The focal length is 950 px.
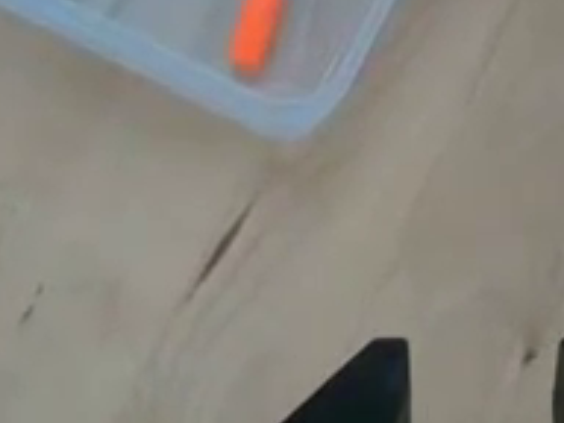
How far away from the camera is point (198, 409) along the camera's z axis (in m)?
0.260

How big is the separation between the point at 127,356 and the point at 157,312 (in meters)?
0.014

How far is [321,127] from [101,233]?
6.9 centimetres

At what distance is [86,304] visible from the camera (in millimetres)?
267

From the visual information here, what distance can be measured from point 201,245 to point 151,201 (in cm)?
1.9

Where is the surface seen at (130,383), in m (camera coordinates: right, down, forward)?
(-0.040, 0.046, 0.262)

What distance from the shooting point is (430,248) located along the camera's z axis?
0.272m

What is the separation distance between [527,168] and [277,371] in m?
0.094

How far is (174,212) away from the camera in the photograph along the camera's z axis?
0.273 meters

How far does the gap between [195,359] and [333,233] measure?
0.171 feet

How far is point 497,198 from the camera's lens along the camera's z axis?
0.275 metres

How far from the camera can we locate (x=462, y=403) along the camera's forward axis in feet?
0.853

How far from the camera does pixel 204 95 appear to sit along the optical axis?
0.273m

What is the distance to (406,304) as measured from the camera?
267mm

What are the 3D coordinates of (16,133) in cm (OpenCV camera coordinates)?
(-7.4, -2.2, 27.9)

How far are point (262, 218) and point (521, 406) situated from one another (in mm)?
90

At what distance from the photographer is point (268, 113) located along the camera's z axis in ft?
0.890

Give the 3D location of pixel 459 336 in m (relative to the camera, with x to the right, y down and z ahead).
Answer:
(0.051, 0.035, 0.265)
